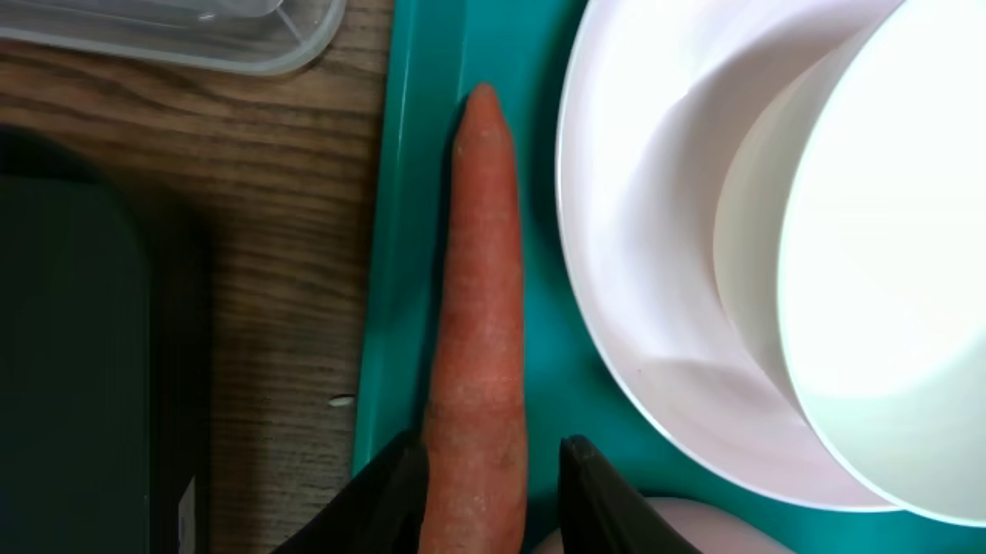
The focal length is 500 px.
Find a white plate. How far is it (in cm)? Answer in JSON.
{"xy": [683, 63], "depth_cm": 13.0}
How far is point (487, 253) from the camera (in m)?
0.120
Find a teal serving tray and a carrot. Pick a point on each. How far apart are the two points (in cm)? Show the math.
Teal serving tray: at (467, 40), depth ≈ 12.9 cm
Carrot: at (473, 416), depth ≈ 12.1 cm
Offset across the image ≈ 9.5 cm
Depth offset = 12.9 − 12.1 = 0.8 cm
Straight-line distance = √(offset across the image² + depth offset²) = √(9.5² + 0.8²) = 9.5 cm
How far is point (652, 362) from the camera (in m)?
0.140
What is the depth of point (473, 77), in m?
0.131
